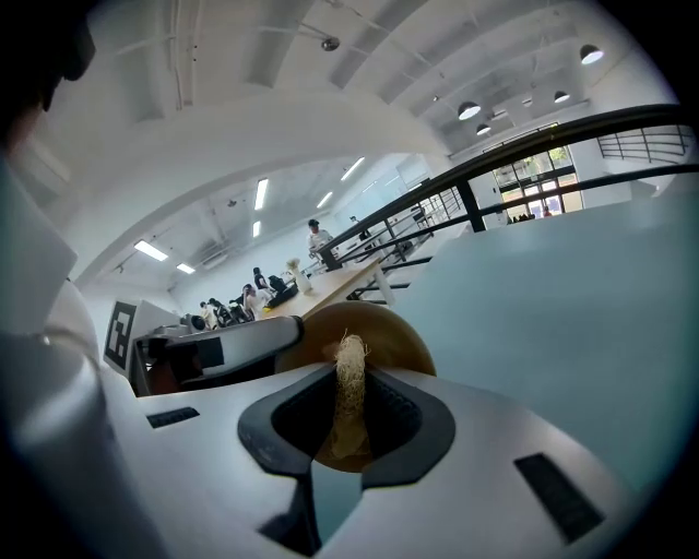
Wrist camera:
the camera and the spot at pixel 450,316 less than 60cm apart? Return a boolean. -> true
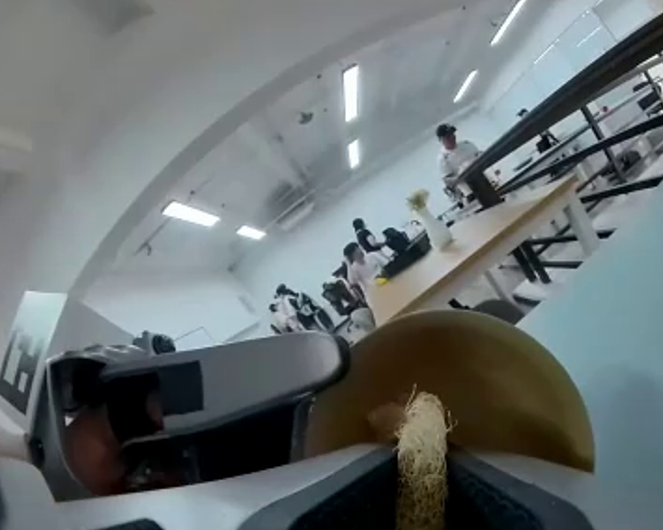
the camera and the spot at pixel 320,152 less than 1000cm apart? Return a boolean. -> true
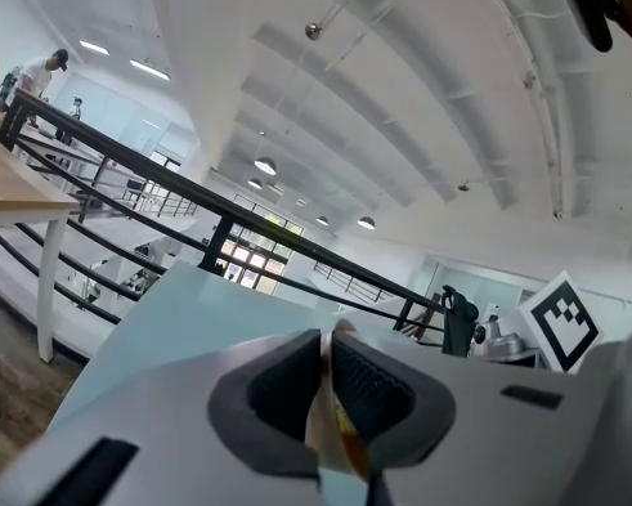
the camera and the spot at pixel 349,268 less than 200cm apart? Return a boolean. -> true
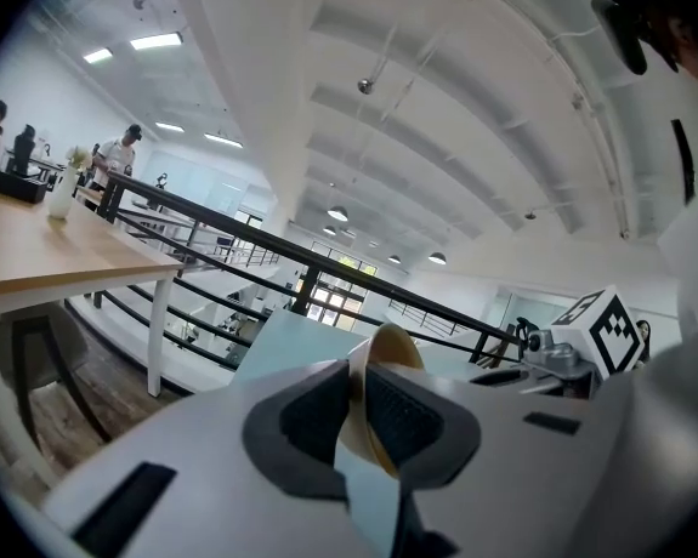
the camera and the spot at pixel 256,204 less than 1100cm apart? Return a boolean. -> true
